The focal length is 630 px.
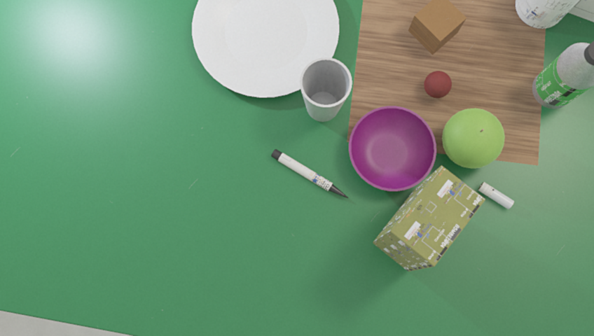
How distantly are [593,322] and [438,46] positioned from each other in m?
0.442

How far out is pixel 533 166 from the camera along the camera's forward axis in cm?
91.1

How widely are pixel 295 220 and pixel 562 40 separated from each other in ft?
1.589

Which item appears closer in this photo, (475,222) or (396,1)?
(475,222)

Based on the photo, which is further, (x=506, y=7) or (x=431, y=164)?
(x=506, y=7)

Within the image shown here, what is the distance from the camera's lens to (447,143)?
864 mm

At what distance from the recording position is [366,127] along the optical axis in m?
0.905

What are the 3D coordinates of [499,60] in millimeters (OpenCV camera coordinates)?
(303, -161, 942)

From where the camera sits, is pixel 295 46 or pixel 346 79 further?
pixel 295 46

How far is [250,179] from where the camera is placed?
0.908m

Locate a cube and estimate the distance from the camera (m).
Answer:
(436,24), 0.897 m

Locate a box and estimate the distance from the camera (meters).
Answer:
(429,221), 0.723 meters

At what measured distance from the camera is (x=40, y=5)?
3.151ft

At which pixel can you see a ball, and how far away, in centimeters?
(438,84), 89.5 centimeters

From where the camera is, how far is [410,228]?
28.40 inches

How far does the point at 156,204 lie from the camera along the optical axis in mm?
901

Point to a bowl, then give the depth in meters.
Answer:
[392, 148], 0.912 meters

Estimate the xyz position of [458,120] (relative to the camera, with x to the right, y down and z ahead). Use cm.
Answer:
(21.9, -6.4, 85.7)

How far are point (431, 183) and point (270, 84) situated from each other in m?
0.308

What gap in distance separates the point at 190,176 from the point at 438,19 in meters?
0.420

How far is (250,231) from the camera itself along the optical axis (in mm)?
893
